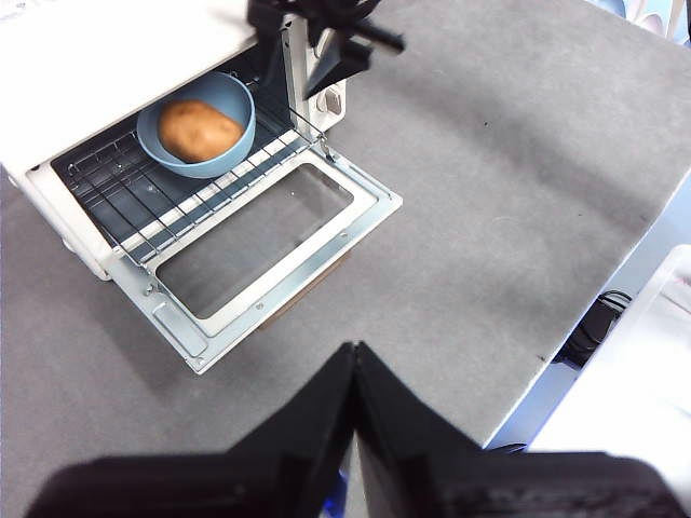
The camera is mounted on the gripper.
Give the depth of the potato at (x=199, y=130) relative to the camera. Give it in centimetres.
49.5
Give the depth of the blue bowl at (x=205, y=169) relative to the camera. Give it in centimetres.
51.3
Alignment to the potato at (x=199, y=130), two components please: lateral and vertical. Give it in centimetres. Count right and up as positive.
(-15.6, 2.0)
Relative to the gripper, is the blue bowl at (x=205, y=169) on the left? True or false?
true
